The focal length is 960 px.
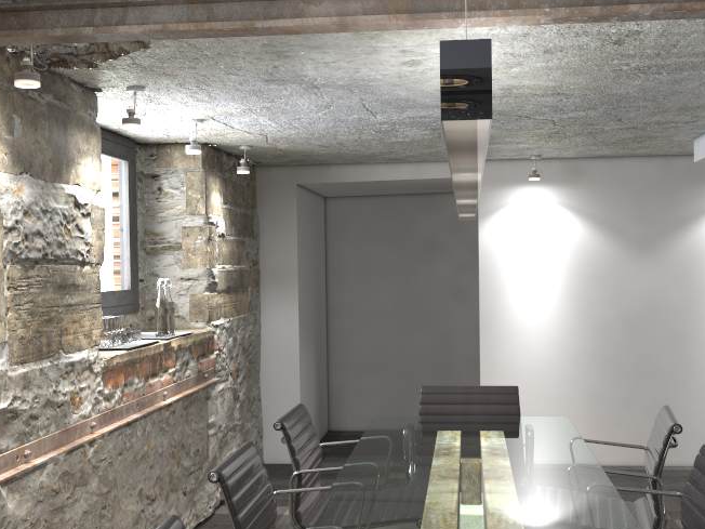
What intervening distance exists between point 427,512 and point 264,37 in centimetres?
155

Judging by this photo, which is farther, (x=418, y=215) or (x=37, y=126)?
(x=418, y=215)

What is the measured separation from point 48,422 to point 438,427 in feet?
5.43

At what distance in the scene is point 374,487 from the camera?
3.07 meters

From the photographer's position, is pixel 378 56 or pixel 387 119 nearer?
pixel 378 56

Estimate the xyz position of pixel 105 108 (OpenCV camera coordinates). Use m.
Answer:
(-1.12, -0.70, 4.38)

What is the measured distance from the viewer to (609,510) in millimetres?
2736

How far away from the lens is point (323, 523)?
2.66 metres

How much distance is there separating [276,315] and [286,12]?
175 inches

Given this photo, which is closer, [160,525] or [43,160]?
[160,525]

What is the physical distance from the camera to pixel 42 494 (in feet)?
11.0

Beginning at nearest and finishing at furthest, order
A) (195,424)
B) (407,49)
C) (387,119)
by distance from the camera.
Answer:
(407,49) < (387,119) < (195,424)

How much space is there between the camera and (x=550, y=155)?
647 cm

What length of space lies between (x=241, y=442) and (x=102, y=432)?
2568 mm

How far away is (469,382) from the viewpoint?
8.10 metres

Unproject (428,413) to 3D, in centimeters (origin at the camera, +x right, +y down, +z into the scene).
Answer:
(37, 72, 458)

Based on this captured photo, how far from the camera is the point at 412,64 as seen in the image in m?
3.50

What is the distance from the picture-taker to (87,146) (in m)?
3.83

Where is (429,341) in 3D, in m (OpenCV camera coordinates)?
(0.66, 0.65, 8.14)

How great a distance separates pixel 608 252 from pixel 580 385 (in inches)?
37.3

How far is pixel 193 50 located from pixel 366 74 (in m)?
0.72

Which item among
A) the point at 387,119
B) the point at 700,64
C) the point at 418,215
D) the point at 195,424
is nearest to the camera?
the point at 700,64

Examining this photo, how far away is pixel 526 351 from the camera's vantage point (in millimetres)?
6695
